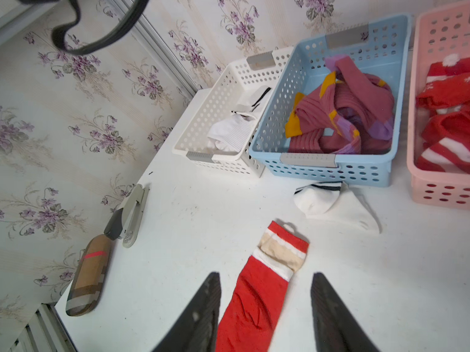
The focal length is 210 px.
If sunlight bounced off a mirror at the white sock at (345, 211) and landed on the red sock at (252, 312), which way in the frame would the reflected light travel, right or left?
Left
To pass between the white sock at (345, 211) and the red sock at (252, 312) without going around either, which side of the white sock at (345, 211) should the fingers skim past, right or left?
Left
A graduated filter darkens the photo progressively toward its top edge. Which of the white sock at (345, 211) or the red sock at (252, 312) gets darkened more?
The white sock
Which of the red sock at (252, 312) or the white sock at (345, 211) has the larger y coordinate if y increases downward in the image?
The red sock
